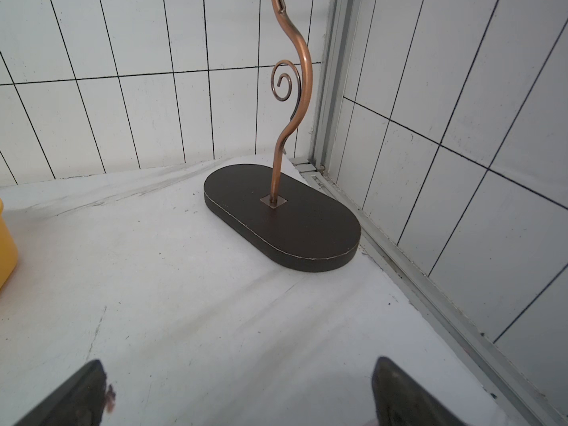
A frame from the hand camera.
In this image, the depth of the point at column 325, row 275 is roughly 11.0 inches.
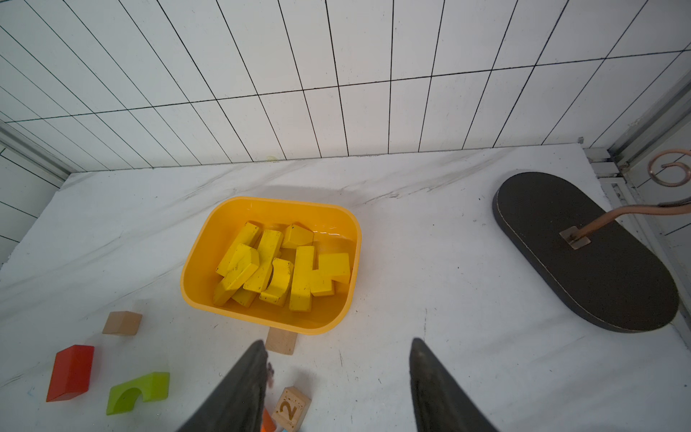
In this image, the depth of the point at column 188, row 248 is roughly 17.3 inches.
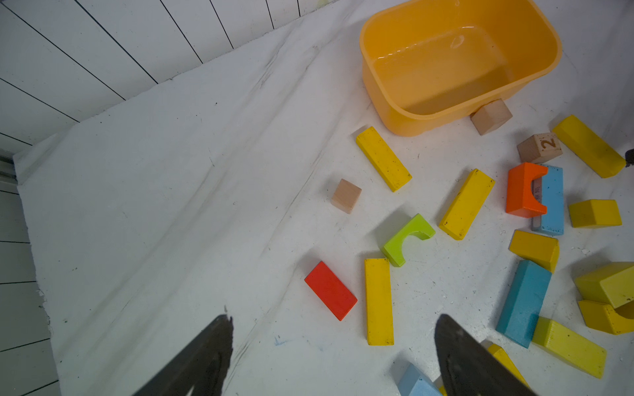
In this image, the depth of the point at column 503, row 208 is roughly 11.9 inches.
